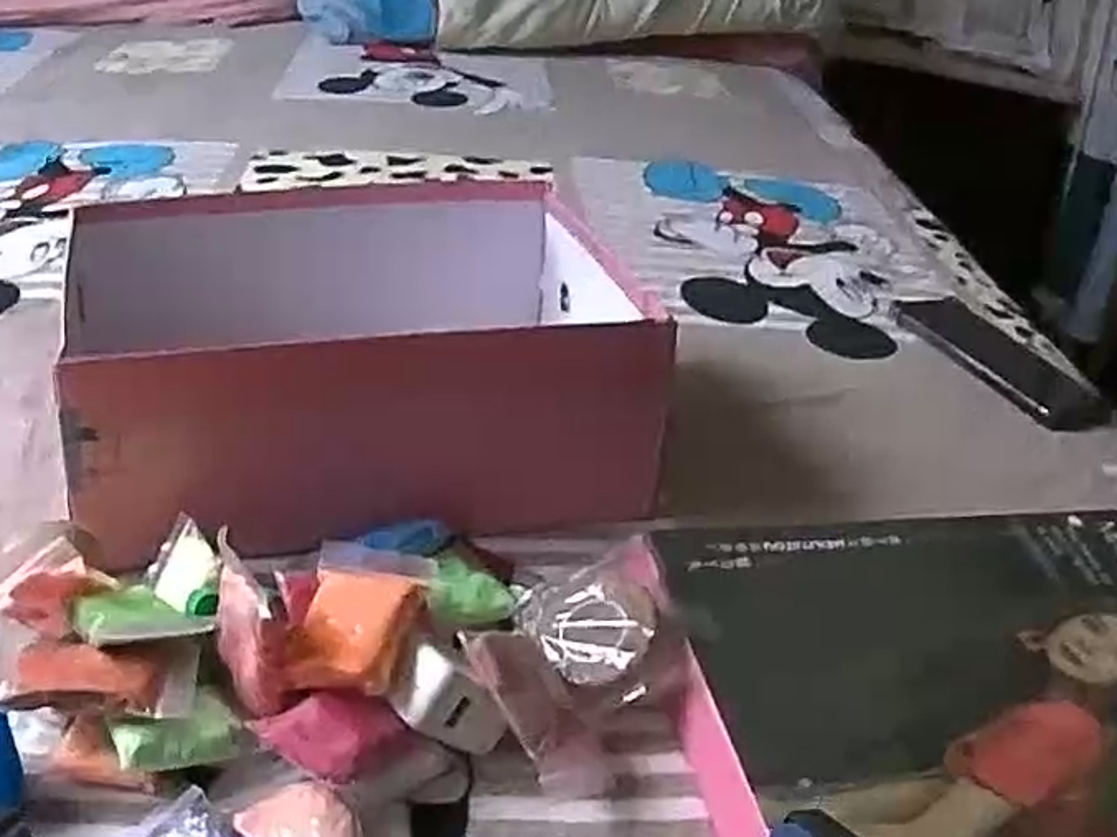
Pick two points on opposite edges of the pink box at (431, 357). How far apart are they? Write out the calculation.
Real size: about 27.5 cm
Endpoints: (56, 390), (674, 336)
Apparent size = sqrt((674 - 56)^2 + (390 - 336)^2) = 620 px
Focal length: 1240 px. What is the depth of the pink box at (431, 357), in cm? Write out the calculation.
Depth = focal length * real size / apparent size = 1240 * 27.5 / 620 = 55.0 cm
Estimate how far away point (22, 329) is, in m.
0.756
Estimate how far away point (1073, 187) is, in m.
1.786
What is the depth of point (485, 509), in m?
0.580
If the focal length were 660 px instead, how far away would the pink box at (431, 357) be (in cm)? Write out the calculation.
Depth = focal length * real size / apparent size = 660 * 27.5 / 620 = 29.3 cm
